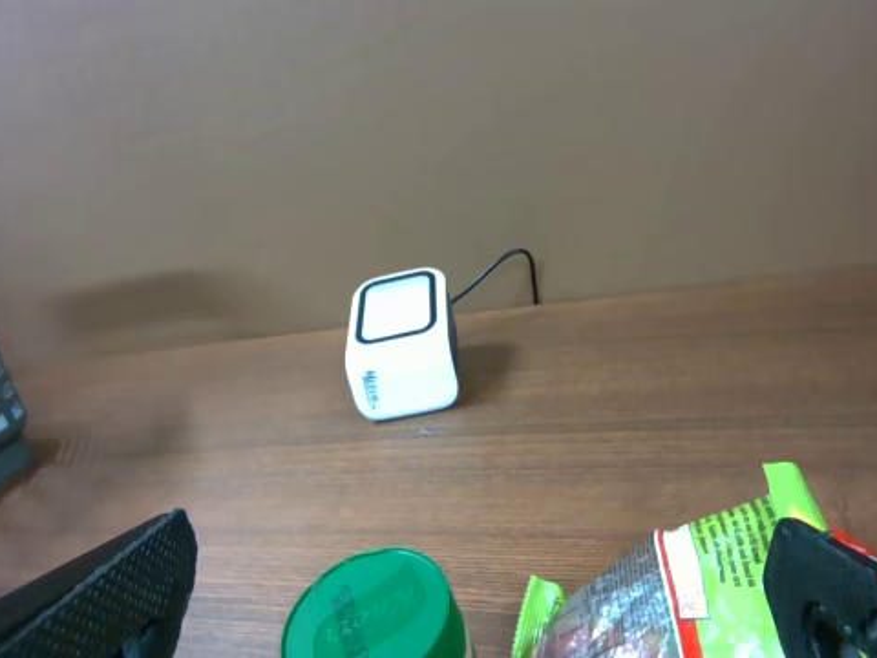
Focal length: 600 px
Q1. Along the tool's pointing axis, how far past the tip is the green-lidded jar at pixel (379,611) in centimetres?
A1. Estimated 8.5 cm.

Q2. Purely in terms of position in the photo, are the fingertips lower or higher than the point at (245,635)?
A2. In the photo, the fingertips appear higher than the point at (245,635).

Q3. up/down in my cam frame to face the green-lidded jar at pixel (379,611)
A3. Camera frame says down.

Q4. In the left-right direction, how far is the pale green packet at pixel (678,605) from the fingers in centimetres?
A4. Estimate: 7.6 cm to the right.

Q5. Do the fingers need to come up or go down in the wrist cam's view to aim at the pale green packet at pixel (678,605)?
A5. Needs to go down.

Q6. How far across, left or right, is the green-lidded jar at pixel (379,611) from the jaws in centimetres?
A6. 3.8 cm to the left, roughly.

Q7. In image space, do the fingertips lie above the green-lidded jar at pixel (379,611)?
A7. Yes.

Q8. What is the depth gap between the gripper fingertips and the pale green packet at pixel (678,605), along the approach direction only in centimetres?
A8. 9.1 cm ahead.

